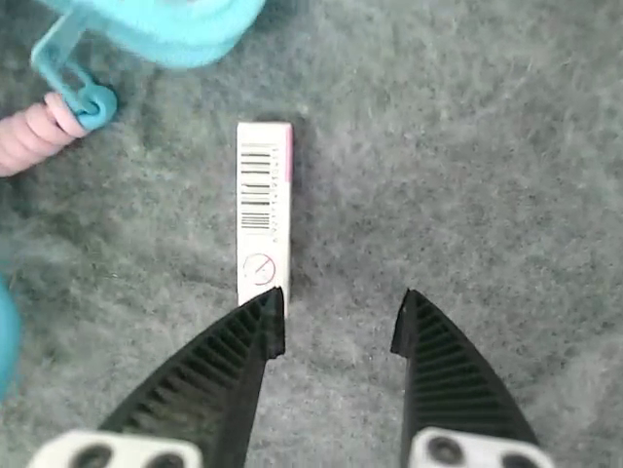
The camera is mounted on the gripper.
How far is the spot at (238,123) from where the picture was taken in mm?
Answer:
about 134 mm
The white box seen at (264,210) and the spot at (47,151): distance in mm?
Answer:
about 74 mm
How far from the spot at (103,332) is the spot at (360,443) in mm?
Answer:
about 101 mm
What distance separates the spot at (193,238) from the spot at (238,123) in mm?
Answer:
about 44 mm
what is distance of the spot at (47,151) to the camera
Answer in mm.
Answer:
about 144 mm
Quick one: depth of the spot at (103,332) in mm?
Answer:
about 157 mm
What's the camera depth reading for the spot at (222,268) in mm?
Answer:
about 154 mm
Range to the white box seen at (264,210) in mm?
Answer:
about 138 mm
